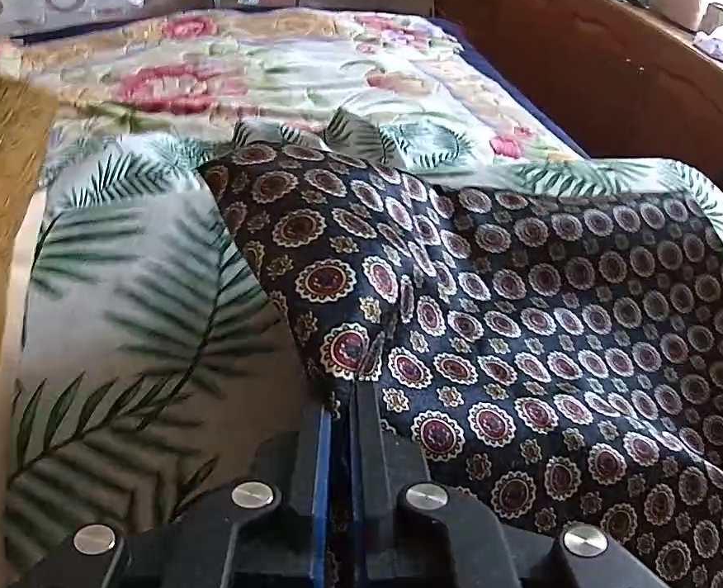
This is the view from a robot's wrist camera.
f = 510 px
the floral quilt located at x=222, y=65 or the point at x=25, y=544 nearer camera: point at x=25, y=544
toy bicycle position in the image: Toy bicycle not visible
